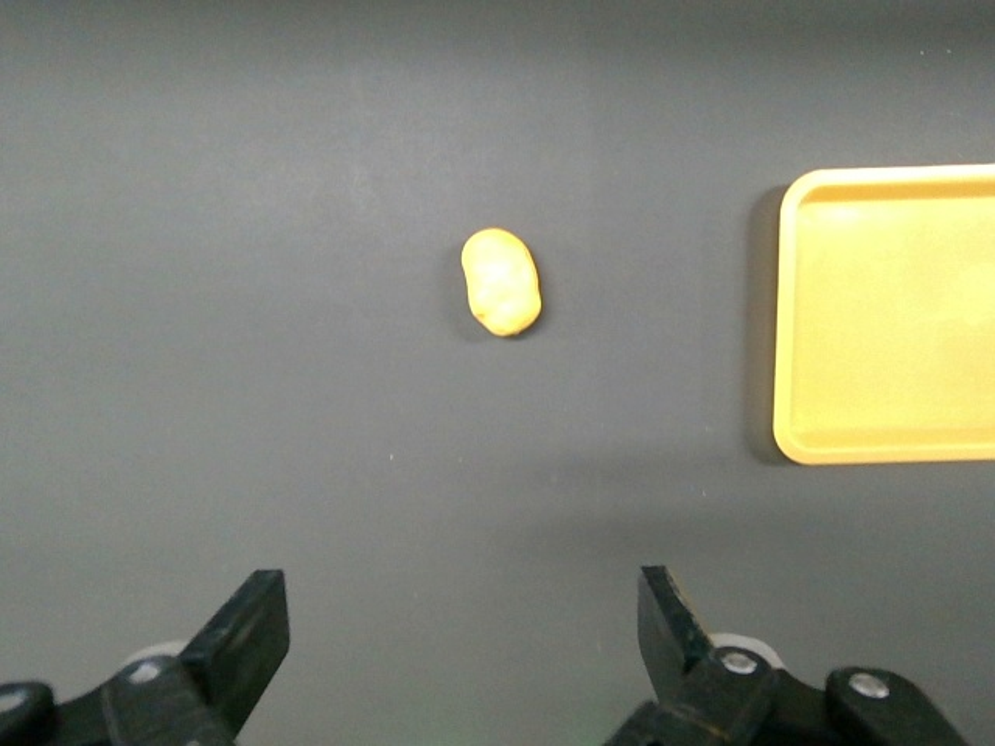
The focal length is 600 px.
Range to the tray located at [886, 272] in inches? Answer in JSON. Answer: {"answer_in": 22}
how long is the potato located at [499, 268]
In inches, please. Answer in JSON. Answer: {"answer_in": 4}
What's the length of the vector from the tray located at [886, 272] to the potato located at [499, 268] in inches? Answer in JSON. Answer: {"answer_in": 14}
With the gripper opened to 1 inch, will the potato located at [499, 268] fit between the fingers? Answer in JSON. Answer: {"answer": false}
